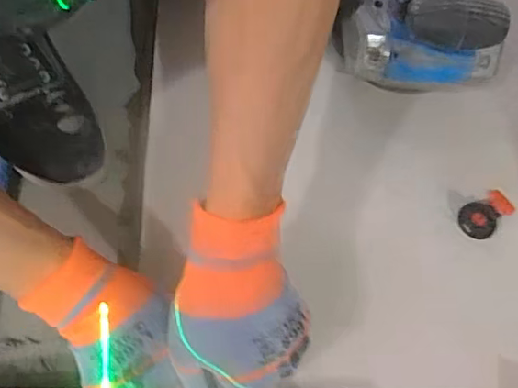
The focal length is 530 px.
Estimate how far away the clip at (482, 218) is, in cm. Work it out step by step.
Edge pixels: (463, 233), (503, 194)
Real size ≈ 4.9 cm
Size in pixels = √((503 − 463)² + (233 − 194)²) = 56 px
Depth = focal length × real size / size in pixels = 530 × 4.9 / 56 = 46.4 cm
